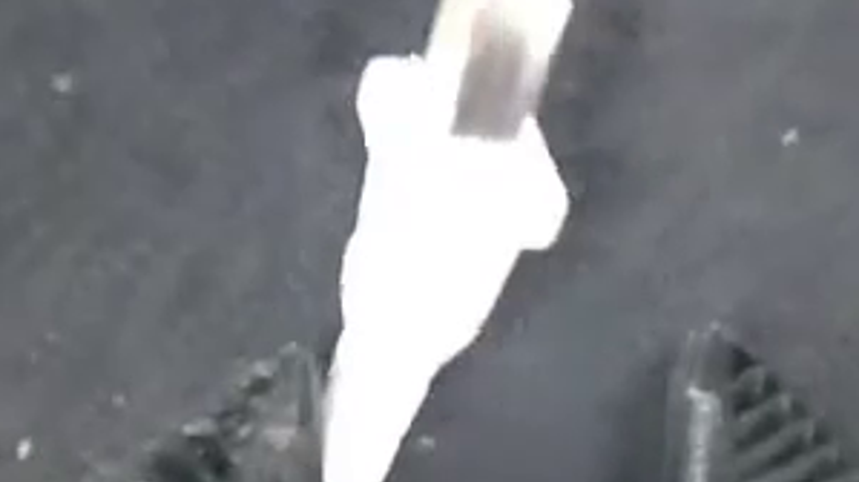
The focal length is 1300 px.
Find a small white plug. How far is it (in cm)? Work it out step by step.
Location: (461, 193)
Edge pixels: (361, 203), (561, 223)
Span in pixels = sqrt((561 - 361)**2 + (223 - 203)**2) = 201 px
True span ~ 1.8 cm
Distance = focal length * true span / span in pixels = 1300 * 1.8 / 201 = 11.6 cm
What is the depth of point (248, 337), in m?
0.122
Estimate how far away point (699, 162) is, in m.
0.120
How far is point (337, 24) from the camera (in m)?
0.113
